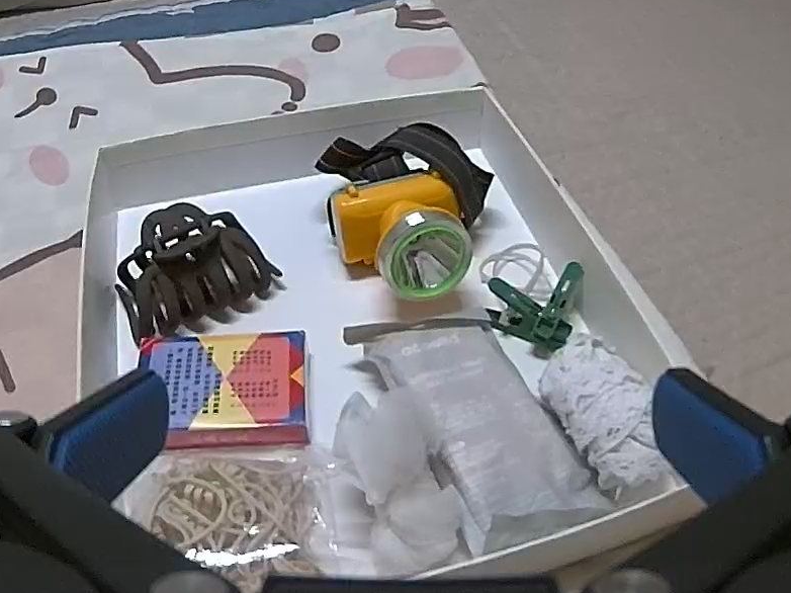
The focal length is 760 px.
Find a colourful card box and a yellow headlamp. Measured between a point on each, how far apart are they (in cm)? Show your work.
Colourful card box: pixel (240, 384), depth ≈ 34.8 cm
Yellow headlamp: pixel (402, 232), depth ≈ 37.4 cm
Offset across the image ≈ 10.6 cm
Depth offset = 37.4 − 34.8 = 2.6 cm
Distance = √(offset across the image² + depth offset²) = √(10.6² + 2.6²) = 10.9 cm
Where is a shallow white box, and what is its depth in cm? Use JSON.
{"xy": [95, 257], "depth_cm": 39.6}
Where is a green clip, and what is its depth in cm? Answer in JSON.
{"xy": [543, 303], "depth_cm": 41.8}
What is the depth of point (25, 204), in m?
0.476
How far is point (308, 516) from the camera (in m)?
0.301
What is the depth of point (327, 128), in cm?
49.3
